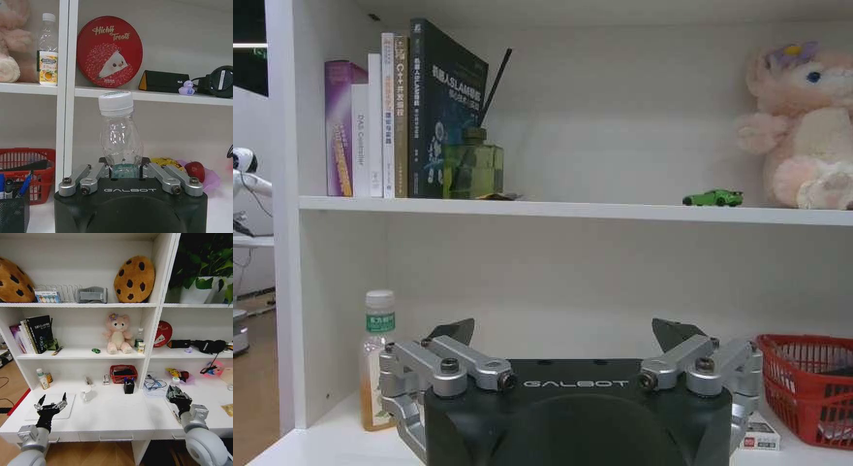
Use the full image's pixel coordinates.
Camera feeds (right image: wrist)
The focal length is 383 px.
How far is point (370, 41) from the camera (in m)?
0.684
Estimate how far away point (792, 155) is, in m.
0.567
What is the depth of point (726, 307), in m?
0.711
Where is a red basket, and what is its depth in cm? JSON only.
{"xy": [809, 383], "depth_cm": 54.1}
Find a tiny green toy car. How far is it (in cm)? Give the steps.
Location: (713, 198)
Edges: (683, 197), (742, 197)
Apparent size = 742 − 683 = 59 px
True size ≈ 7.9 cm
Depth = focal length × true size / apparent size = 383 × 7.9 / 59 = 51.3 cm
